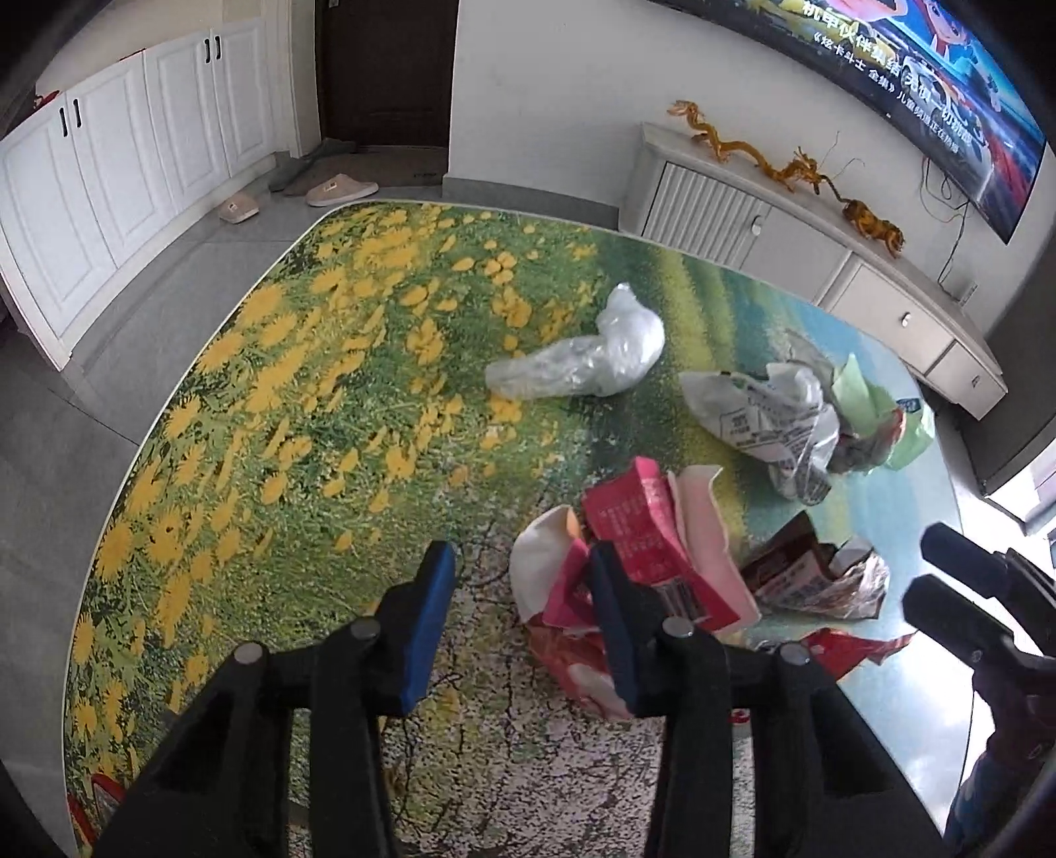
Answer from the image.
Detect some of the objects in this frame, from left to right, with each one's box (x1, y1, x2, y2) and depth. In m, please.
pink slipper: [218, 191, 259, 224]; 1.113 m
pink slipper: [305, 174, 379, 207]; 1.152 m
crumpled white plastic packaging: [485, 283, 665, 400]; 0.176 m
red plastic wrapper: [527, 618, 632, 719]; 0.105 m
red plastic wrapper: [583, 457, 738, 631]; 0.136 m
white cabinet: [640, 163, 771, 268]; 0.828 m
crumpled white plastic packaging: [679, 363, 840, 506]; 0.152 m
white cabinet: [740, 208, 851, 303]; 0.825 m

